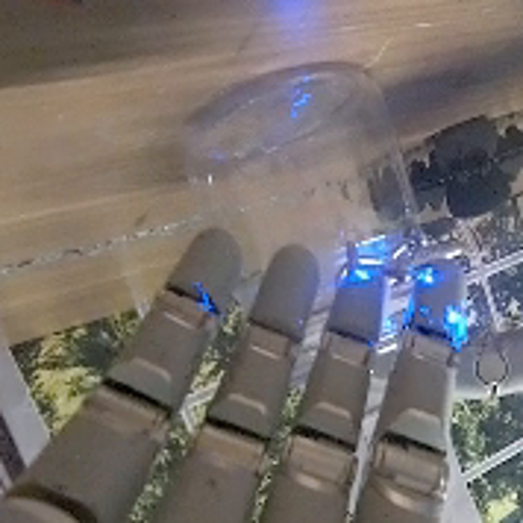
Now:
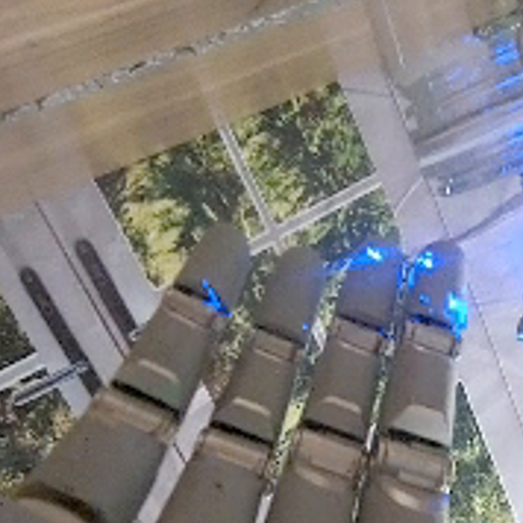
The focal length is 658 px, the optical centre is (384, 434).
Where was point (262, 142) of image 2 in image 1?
hidden
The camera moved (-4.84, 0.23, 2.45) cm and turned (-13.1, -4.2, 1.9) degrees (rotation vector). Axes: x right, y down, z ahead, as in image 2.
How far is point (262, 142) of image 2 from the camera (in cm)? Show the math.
Same point in image 1: hidden, so can't triangulate
Estimated depth ~ 56.3 cm
